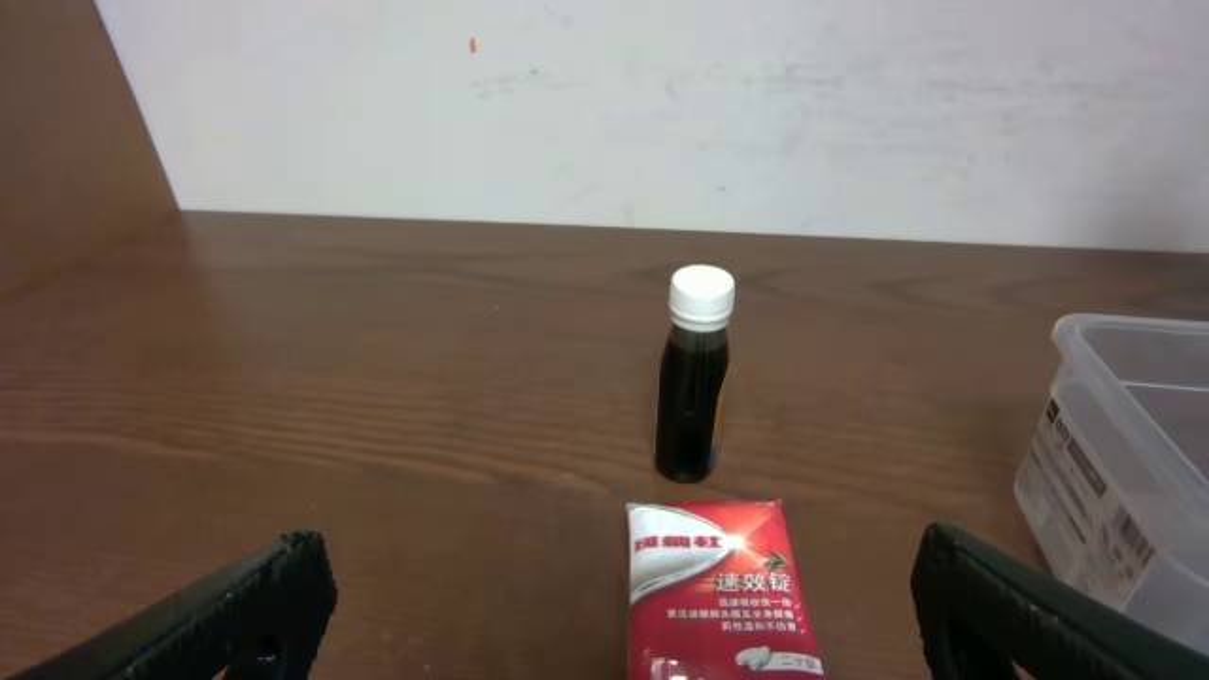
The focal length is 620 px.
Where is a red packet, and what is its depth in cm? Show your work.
Position in the image: (720, 620)
Endpoints: (632, 591), (800, 589)
Size in the image = √((800 - 632)² + (591 - 589)²) = 168 px
Physical size ≈ 6.4 cm
Distance from the camera = focal length · physical size / size in the image = 620 · 6.4 / 168 = 23.6 cm
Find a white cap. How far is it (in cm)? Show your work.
Position in the image: (703, 284)
Endpoints: (701, 265), (701, 331)
Size in the image = 331 - 265 = 66 px
Physical size ≈ 3.2 cm
Distance from the camera = focal length · physical size / size in the image = 620 · 3.2 / 66 = 30.1 cm
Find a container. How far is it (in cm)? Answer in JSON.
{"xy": [1115, 471], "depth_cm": 22.2}
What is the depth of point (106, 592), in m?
0.278
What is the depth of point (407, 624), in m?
0.265
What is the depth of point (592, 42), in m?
0.522
